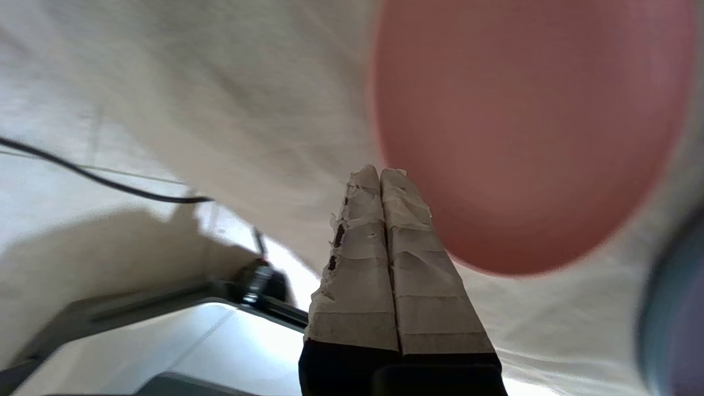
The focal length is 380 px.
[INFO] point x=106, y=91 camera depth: 15 centimetres
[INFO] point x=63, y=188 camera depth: 52 centimetres
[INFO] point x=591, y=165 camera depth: 21 centimetres
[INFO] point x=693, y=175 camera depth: 25 centimetres
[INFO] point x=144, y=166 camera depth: 56 centimetres
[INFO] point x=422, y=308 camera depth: 8 centimetres
